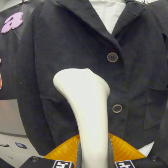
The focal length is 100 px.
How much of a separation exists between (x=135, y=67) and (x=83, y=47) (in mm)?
128

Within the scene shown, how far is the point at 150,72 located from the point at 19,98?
1.048ft

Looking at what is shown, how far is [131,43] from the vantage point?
0.21m

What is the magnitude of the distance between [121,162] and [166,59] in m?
0.31

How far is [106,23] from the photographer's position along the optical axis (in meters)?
0.20

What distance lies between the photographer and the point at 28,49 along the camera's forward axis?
0.20m

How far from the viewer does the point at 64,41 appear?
19.3cm

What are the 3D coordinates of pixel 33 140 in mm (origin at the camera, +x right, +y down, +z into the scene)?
(-138, 160, 209)

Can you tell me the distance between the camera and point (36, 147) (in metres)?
0.21

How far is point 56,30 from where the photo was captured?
0.623 ft

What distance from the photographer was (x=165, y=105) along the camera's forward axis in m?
0.23

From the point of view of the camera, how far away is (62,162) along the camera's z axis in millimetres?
58

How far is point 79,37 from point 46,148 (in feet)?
1.03

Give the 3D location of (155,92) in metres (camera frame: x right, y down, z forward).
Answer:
(0.185, 0.020, 0.223)

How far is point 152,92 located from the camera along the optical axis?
0.22 m

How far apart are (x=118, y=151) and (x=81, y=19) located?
25.6cm

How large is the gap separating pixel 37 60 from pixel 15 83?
7.9cm

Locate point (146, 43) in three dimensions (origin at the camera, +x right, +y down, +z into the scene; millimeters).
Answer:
(149, -122, 209)
